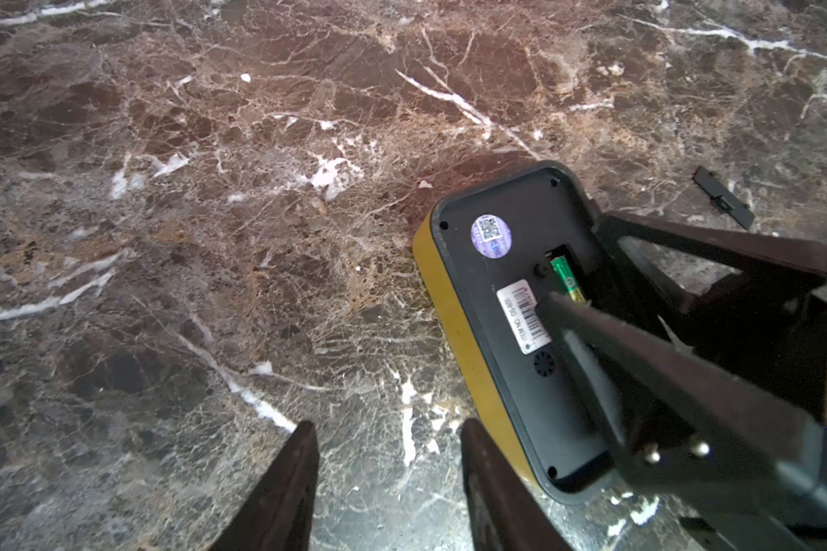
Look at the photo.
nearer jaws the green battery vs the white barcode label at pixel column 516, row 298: The white barcode label
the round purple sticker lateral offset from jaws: Right: 5.6 centimetres
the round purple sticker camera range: 18.3 centimetres
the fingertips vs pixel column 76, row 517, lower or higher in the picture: Higher
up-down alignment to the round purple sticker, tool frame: Up: 1.3 centimetres
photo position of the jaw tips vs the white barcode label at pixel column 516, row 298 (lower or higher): Lower
